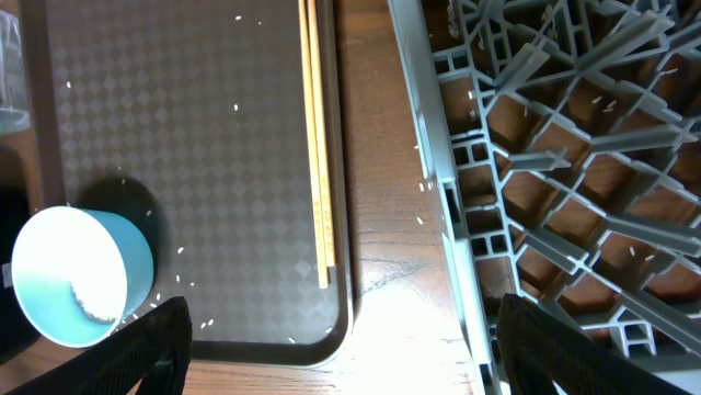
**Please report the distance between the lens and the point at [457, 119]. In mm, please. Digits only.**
265

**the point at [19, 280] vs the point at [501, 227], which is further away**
point at [19, 280]

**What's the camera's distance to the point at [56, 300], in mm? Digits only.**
325

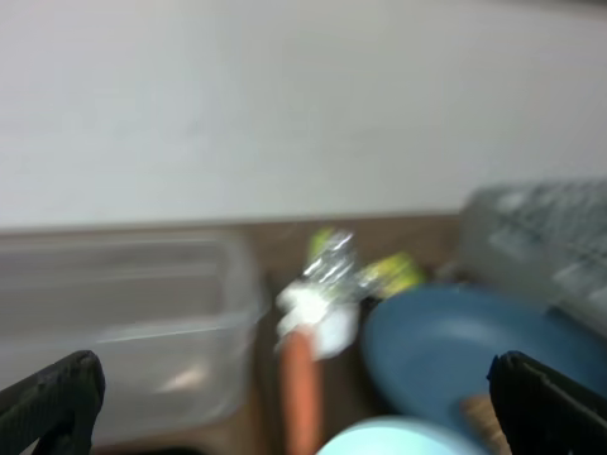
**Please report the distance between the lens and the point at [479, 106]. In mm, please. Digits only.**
693

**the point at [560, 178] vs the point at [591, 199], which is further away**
point at [560, 178]

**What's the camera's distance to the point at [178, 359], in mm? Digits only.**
262

